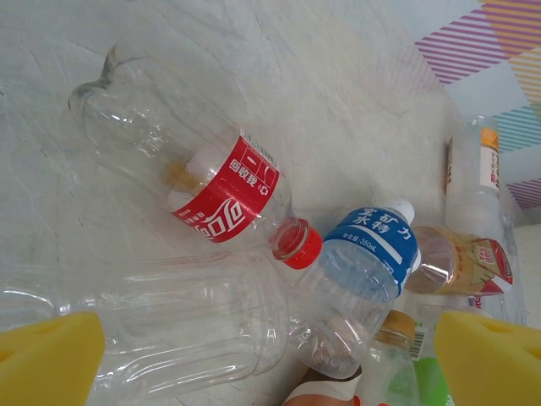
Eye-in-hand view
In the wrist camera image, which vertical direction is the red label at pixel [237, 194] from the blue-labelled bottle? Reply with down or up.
up
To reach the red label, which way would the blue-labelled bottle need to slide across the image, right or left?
left
